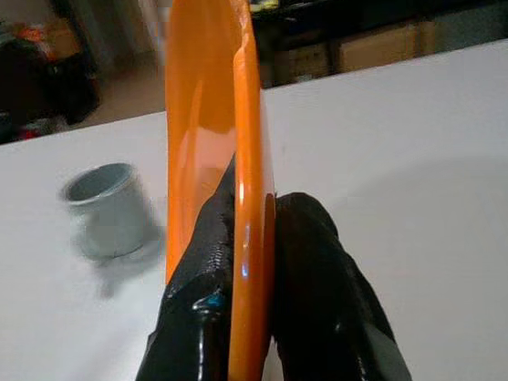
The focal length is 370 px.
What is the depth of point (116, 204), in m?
0.362
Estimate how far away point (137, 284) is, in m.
0.350
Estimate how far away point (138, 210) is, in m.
0.388
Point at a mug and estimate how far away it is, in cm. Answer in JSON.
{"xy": [106, 202], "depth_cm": 35.5}
